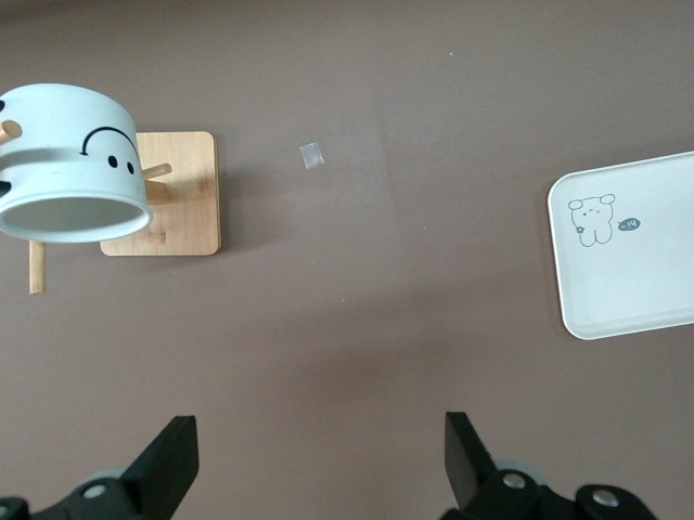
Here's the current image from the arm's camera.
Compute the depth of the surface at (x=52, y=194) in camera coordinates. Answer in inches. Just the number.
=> 10.2
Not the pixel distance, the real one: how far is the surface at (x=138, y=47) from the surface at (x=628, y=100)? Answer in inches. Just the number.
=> 24.7
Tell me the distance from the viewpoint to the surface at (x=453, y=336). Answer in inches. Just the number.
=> 22.2
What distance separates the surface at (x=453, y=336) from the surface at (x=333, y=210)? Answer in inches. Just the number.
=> 9.1
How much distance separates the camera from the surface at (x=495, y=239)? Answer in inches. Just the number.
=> 21.6
